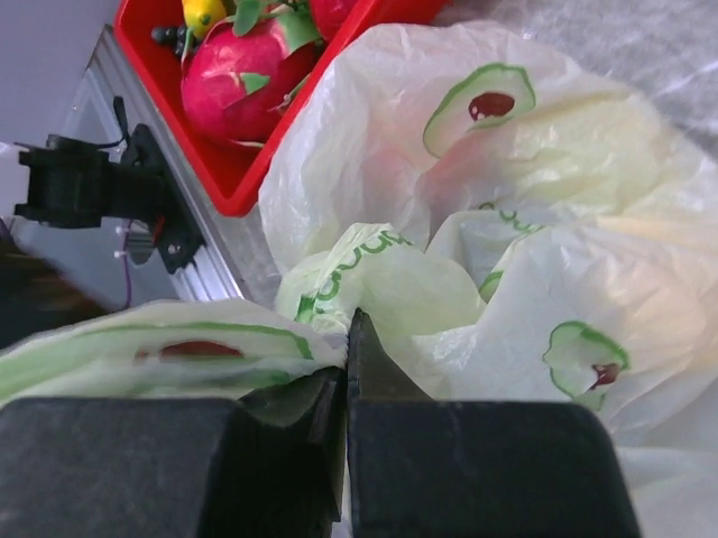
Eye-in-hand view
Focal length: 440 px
Of the pair the spot at (111, 252) and the spot at (660, 34), the one farther out is the spot at (111, 252).
Of the pair the spot at (618, 218) and the spot at (663, 332), the one farther out is the spot at (618, 218).
Of the pair the spot at (472, 185) and the spot at (277, 276), the one farther out is the spot at (277, 276).
The spot at (171, 99) sits 0.396 m from the camera.
The vector from the spot at (663, 332) to the spot at (472, 185) has a length of 0.116 m.
